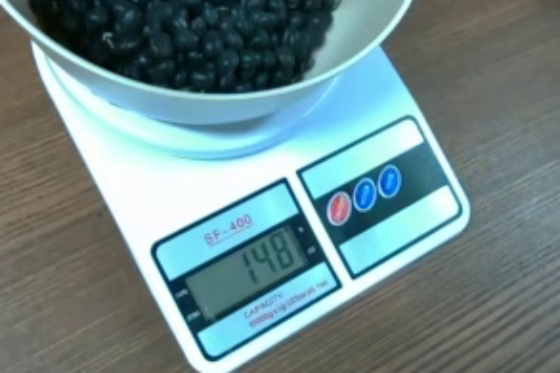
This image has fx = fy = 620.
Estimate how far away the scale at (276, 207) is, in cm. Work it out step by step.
Actual size ≈ 14.9 cm
Opposite edges: (116, 217), (394, 70)
Apparent size = √((394 − 116)² + (217 − 70)²) = 314 px
Depth = focal length × actual size ÷ apparent size = 620 × 14.9 ÷ 314 = 29.4 cm
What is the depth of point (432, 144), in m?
0.302
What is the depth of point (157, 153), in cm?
26.6
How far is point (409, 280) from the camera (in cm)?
30.3
